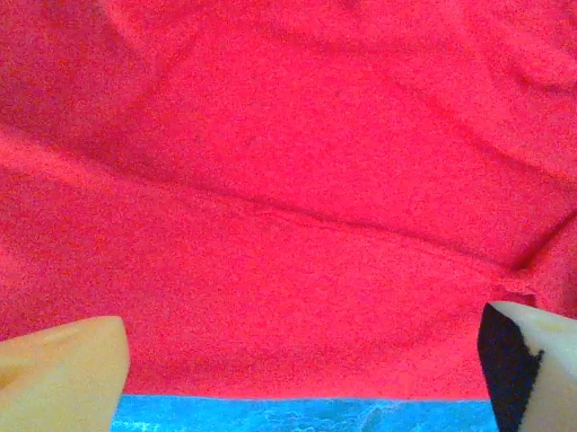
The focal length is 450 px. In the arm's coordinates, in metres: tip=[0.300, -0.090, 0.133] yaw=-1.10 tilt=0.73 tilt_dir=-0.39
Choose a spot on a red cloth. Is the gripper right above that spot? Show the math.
Red cloth: pixel (282, 128)
Where the gripper would land: (152, 244)
Gap right in the picture ~ 0.067 m
Gap up in the picture ~ 0.052 m
Picture right, in the arm's axes = (cos(yaw), sin(yaw)) = (cos(-1.10), sin(-1.10)) = (0.454, -0.891)
Picture up, in the arm's axes = (-sin(yaw), cos(yaw)) = (0.891, 0.454)
Move = gap right * picture right + gap up * picture up = 0.067 * (0.454, -0.891) + 0.052 * (0.891, 0.454) = (0.077, -0.036) m
Goal = tip + move = (0.300, -0.090) + (0.077, -0.036) = (0.377, -0.126) m
Distance to move = sqrt(0.077**2 + (-0.036)**2) = 0.085 m
Lined up (within 0.02 m)? 0.085 >= 0.02, so no
